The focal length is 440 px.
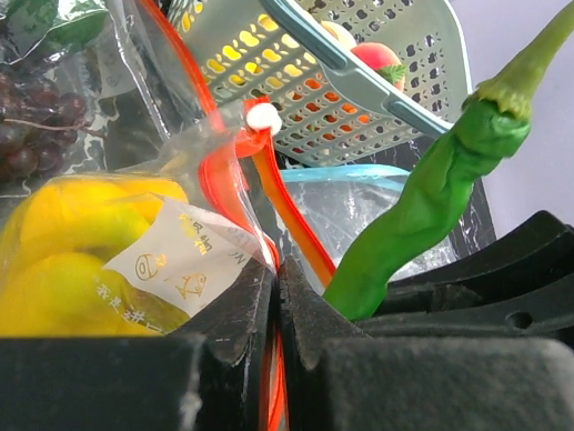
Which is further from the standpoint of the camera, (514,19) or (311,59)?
(514,19)

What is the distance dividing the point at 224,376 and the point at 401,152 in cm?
65.0

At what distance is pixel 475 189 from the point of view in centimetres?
80.0

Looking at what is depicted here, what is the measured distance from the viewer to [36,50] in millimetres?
242

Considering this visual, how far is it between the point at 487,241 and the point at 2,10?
0.763 meters

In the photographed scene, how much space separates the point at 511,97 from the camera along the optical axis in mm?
126

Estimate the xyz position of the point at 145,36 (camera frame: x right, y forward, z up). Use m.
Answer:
(-0.107, 0.324, 0.136)

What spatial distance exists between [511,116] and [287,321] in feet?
0.301

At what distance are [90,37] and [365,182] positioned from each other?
0.370m

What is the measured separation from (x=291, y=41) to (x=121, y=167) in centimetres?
16.8

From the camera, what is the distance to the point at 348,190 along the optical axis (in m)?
0.532

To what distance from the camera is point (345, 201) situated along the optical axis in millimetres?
526

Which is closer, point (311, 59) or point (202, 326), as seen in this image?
point (202, 326)

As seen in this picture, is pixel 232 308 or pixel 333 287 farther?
pixel 333 287

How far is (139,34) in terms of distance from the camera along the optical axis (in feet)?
1.035

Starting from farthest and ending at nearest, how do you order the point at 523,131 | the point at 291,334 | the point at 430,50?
the point at 430,50 > the point at 523,131 > the point at 291,334

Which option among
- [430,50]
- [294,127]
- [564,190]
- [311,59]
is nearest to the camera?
[311,59]

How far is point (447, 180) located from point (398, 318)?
6.7 centimetres

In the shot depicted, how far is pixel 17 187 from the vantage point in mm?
274

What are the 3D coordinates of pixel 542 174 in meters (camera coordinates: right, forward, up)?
(0.469, 0.799, 0.074)

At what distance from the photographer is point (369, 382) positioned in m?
0.032

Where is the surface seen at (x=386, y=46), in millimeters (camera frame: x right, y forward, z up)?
(118, 511, 200)

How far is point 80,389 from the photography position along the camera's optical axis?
0.032m
